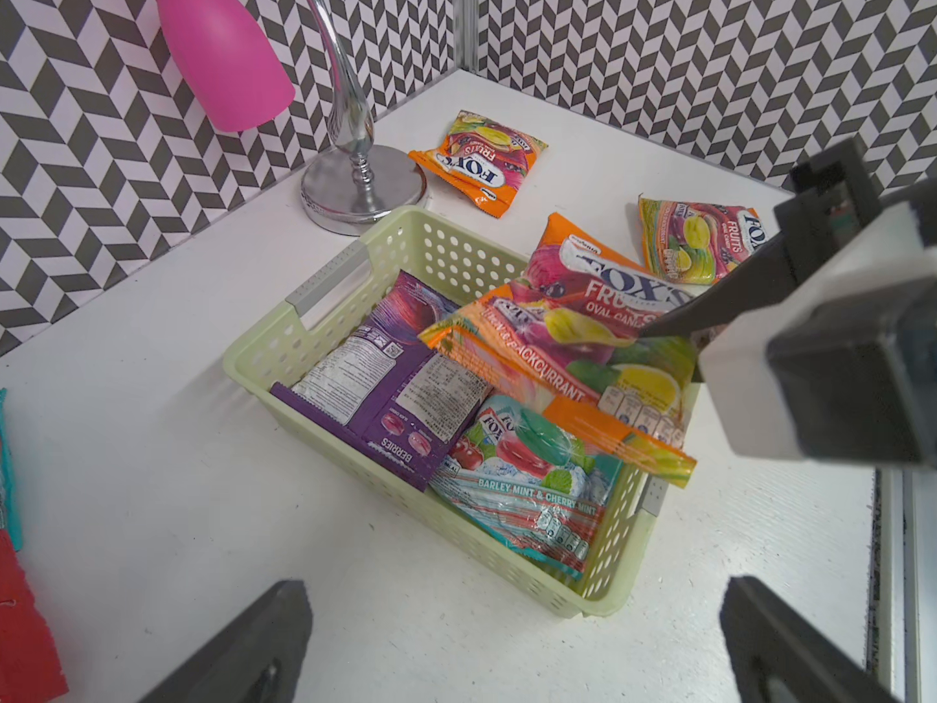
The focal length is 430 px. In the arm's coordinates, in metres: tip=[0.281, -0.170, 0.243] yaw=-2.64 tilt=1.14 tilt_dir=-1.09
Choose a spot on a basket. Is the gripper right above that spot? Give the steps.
Basket: at (416, 242)
Where the gripper would land: (474, 664)
Error right in the image ≈ -0.063 m
Error up in the image ≈ 0.326 m
Image right, in the arm's axes = (cos(yaw), sin(yaw)) = (cos(-2.64), sin(-2.64)) = (-0.877, -0.481)
Image up, in the arm's axes = (-sin(yaw), cos(yaw)) = (0.481, -0.877)
Move = error right * image right + error up * image up = -0.063 * (-0.877, -0.481) + 0.326 * (0.481, -0.877) = (0.212, -0.256) m
Target = tip + move = (0.281, -0.170) + (0.212, -0.256) = (0.493, -0.426) m
Length of the move = sqrt(0.212^2 + (-0.256)^2) = 0.332 m
Lined up (within 0.02 m)? 0.332 >= 0.02, so no
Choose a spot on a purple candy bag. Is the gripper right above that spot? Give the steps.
Purple candy bag: at (390, 396)
Where the gripper would land: (474, 664)
Error right in the image ≈ -0.068 m
Error up in the image ≈ 0.159 m
Image right, in the arm's axes = (cos(yaw), sin(yaw)) = (cos(-2.64), sin(-2.64)) = (-0.877, -0.481)
Image up, in the arm's axes = (-sin(yaw), cos(yaw)) = (0.481, -0.877)
Move = error right * image right + error up * image up = -0.068 * (-0.877, -0.481) + 0.159 * (0.481, -0.877) = (0.136, -0.107) m
Target = tip + move = (0.281, -0.170) + (0.136, -0.107) = (0.417, -0.277) m
Length of the move = sqrt(0.136^2 + (-0.107)^2) = 0.173 m
Lined up (within 0.02 m)? 0.173 >= 0.02, so no
